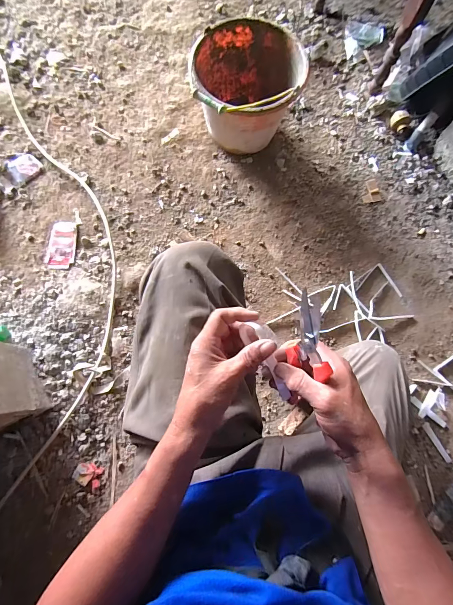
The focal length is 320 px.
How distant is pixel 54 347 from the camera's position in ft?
2.414

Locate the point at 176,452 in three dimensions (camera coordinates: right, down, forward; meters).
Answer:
(-0.052, 0.155, 0.334)

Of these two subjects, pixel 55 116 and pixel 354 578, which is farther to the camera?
pixel 55 116

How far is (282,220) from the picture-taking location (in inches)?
34.30

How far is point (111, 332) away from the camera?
0.761m

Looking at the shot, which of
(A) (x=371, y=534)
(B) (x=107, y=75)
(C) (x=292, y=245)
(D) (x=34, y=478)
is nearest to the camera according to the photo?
(A) (x=371, y=534)

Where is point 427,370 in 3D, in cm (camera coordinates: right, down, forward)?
(49.2, 16.6, 78.8)

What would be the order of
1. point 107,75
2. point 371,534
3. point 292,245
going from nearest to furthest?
1. point 371,534
2. point 292,245
3. point 107,75

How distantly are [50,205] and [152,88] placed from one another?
1.491 ft

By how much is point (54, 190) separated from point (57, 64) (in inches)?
16.65

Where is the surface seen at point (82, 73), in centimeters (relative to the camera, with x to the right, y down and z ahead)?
(-42.9, -68.3, 96.3)

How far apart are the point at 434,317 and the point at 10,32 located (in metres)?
1.479

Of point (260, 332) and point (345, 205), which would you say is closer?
point (260, 332)

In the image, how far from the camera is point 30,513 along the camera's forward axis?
26.88 inches

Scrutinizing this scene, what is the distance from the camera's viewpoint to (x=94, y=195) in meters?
0.842

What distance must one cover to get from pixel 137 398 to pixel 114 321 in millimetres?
363

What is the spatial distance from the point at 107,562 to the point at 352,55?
4.251 ft

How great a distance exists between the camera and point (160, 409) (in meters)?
0.426

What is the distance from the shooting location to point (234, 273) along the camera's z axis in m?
0.506

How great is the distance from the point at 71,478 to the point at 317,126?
1097mm

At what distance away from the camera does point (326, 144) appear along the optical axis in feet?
3.023

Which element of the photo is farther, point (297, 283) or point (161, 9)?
point (161, 9)

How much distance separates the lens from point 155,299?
47.0 cm
